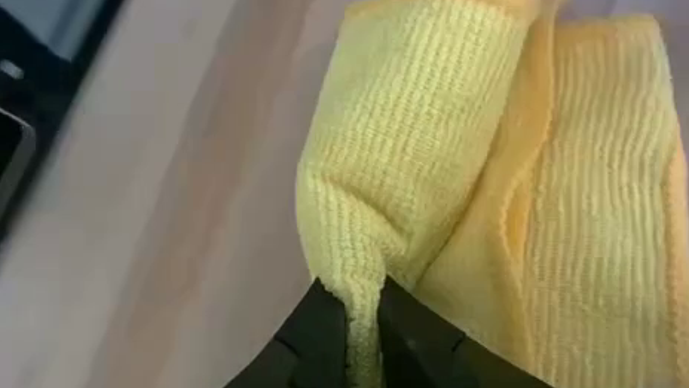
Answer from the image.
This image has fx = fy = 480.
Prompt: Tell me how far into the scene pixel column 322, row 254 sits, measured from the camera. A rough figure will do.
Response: about 9 centimeters

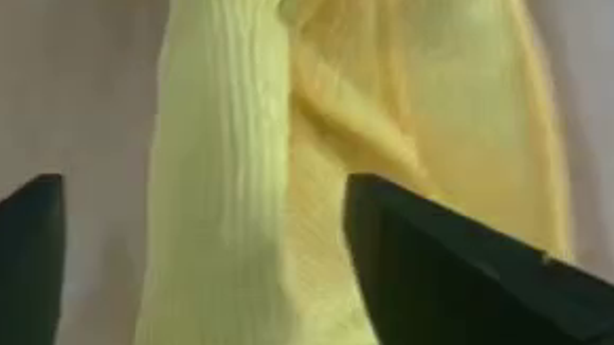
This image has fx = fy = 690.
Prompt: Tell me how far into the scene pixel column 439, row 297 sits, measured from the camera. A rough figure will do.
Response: about 9 centimeters

